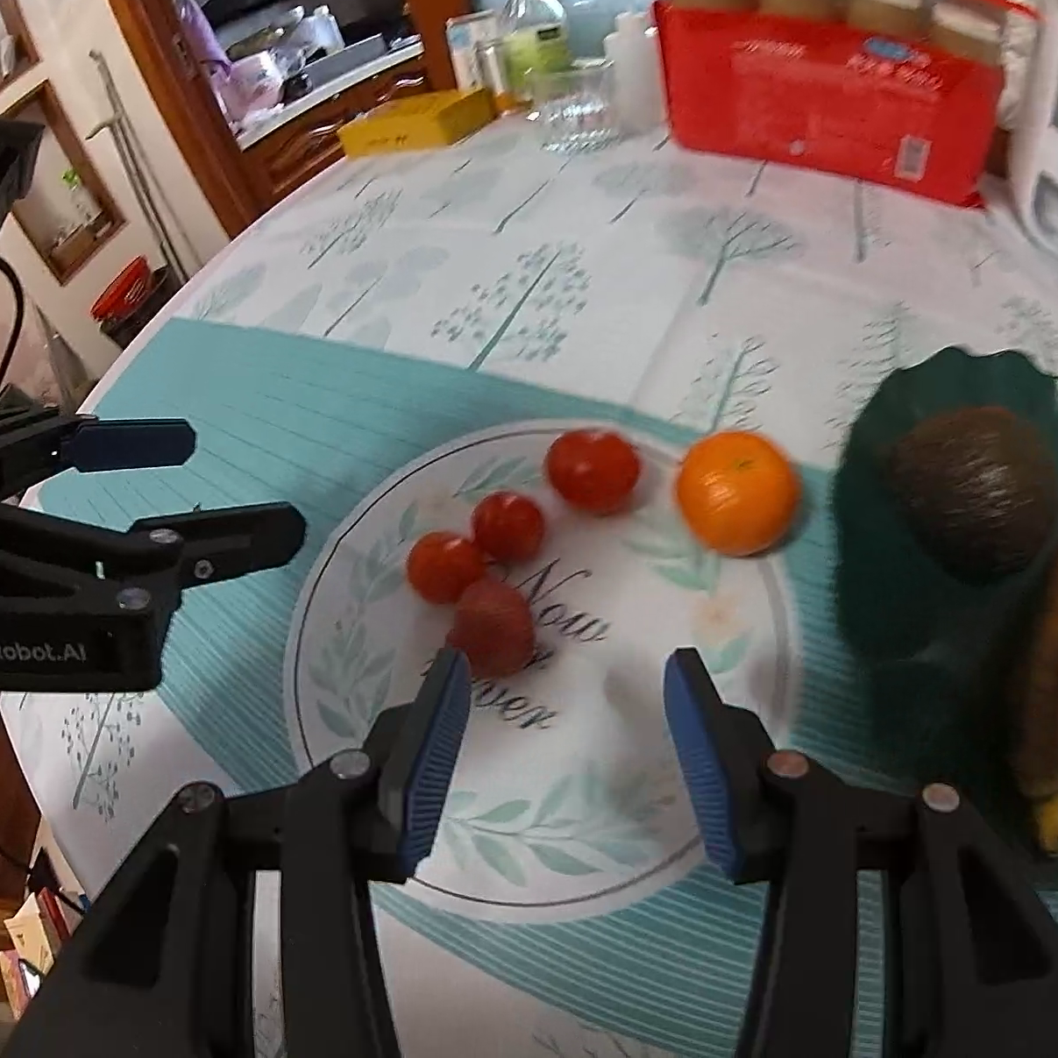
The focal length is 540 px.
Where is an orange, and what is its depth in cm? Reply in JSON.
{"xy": [737, 486], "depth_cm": 17.1}
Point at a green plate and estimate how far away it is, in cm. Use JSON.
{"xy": [937, 644], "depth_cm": 15.4}
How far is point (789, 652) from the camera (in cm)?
17.3
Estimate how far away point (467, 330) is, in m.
0.287
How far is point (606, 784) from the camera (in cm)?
16.1
